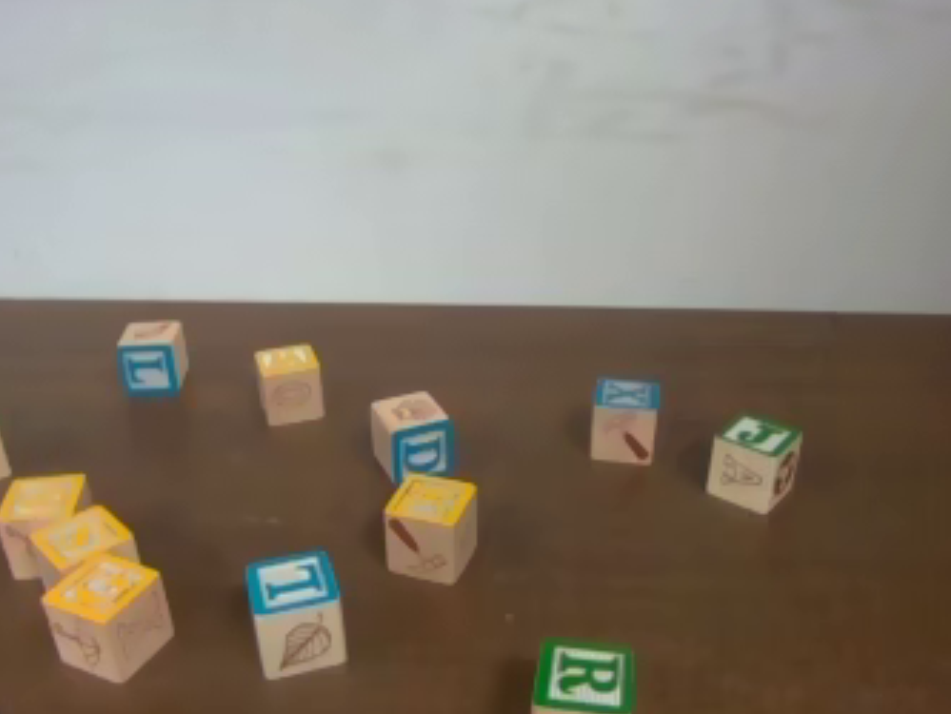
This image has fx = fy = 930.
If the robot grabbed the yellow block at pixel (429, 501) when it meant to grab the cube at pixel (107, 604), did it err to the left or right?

Right

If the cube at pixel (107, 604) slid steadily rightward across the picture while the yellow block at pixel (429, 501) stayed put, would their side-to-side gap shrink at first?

Yes

